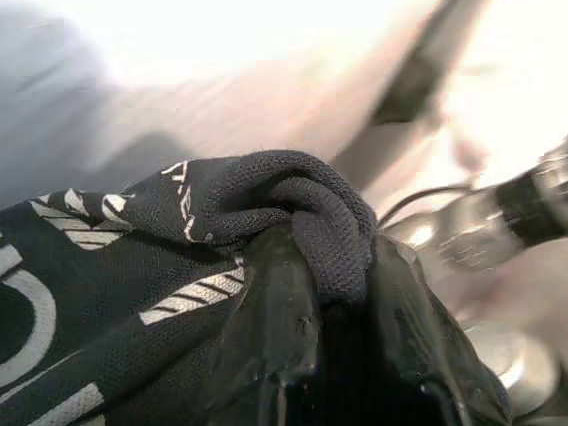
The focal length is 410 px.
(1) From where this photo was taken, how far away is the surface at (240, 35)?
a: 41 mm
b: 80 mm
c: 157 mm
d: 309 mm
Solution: c
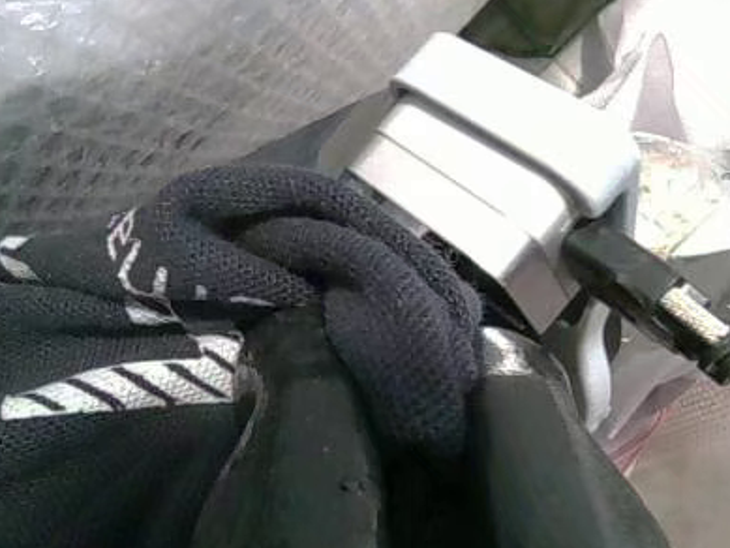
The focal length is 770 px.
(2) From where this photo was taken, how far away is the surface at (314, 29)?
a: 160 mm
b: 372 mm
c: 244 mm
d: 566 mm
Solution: a
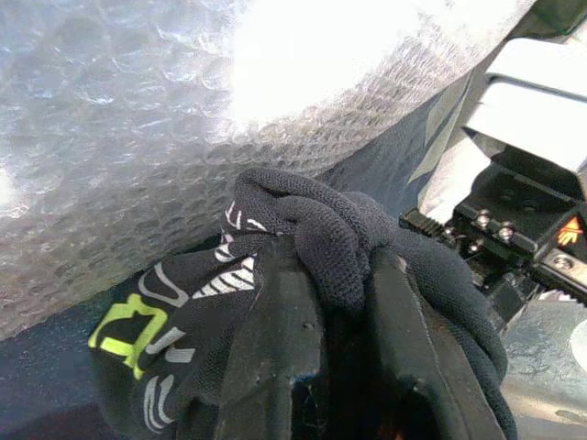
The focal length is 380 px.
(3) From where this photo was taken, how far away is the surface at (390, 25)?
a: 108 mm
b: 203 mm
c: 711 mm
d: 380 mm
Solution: a
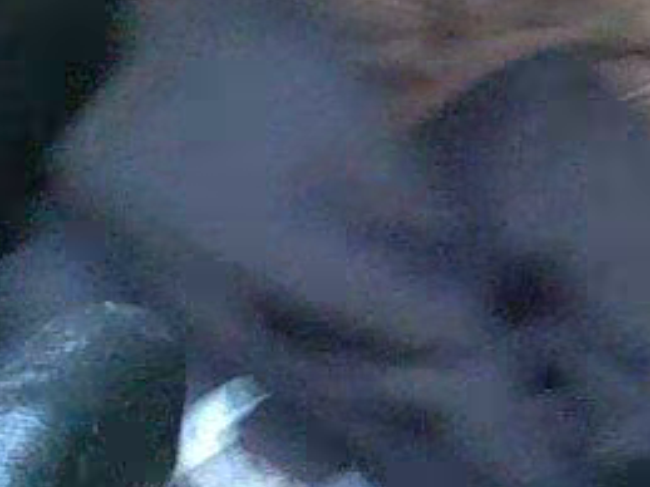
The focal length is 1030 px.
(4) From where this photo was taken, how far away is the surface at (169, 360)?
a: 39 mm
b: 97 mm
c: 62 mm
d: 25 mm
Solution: b
